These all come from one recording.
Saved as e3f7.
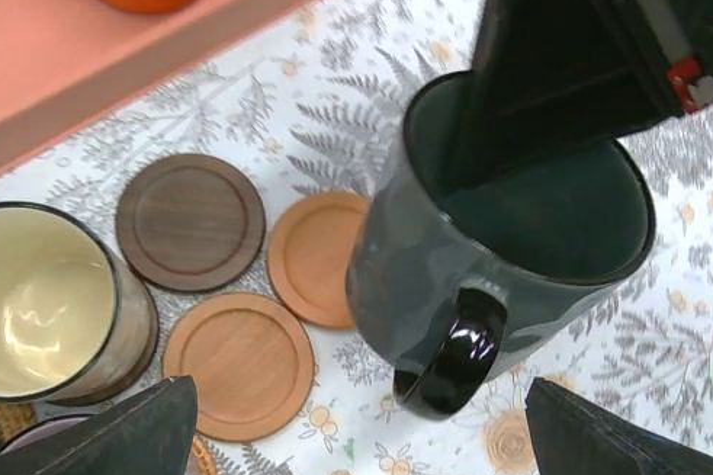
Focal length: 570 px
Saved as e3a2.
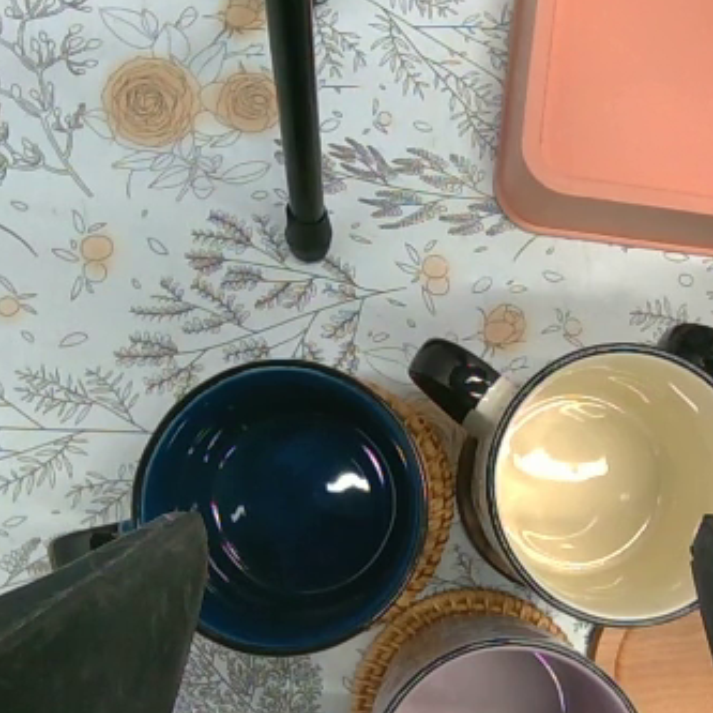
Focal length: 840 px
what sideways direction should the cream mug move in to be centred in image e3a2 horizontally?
left
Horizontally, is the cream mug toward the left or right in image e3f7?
left
